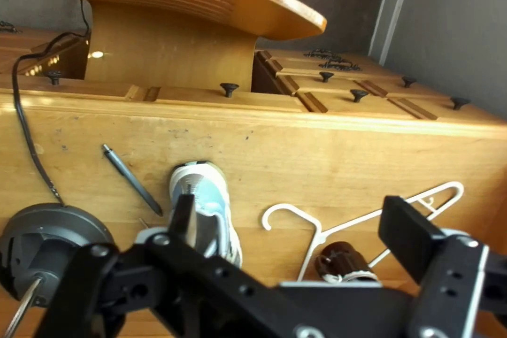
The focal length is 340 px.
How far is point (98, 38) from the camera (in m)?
0.743
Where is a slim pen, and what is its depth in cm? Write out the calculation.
Pixel: (132, 178)
Opposite edges: (102, 144), (162, 216)
Size in the image = √((162 − 102)² + (216 − 144)²) = 94 px
Physical size ≈ 14.1 cm
Depth = focal length × physical size ÷ size in the image = 340 × 14.1 ÷ 94 = 51.0 cm
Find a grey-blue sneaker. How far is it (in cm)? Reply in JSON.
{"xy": [200, 180], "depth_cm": 45.4}
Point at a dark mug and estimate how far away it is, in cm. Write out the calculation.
Pixel: (341, 261)
Opposite edges: (313, 262), (366, 261)
Size in the image = √((366 − 313)² + (262 − 261)²) = 53 px
Physical size ≈ 8.4 cm
Depth = focal length × physical size ÷ size in the image = 340 × 8.4 ÷ 53 = 53.9 cm
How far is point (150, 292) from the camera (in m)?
0.115
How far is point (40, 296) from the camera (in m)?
0.481
